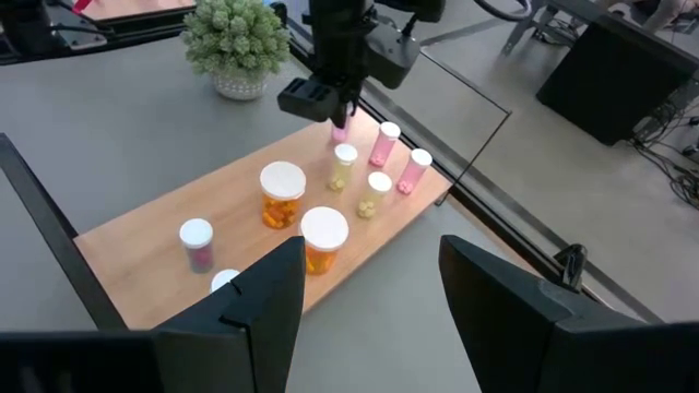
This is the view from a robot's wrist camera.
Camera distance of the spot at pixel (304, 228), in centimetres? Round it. 33 centimetres from the camera.
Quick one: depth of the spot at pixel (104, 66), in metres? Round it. The camera is 0.54 metres from the spot at pixel (104, 66).
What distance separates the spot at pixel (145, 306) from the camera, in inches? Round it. About 12 inches.
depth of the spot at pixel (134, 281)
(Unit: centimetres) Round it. 33 centimetres or so.
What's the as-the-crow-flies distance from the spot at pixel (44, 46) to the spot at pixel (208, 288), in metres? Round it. That's roughly 0.47 metres.
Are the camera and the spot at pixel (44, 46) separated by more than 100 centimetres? No.
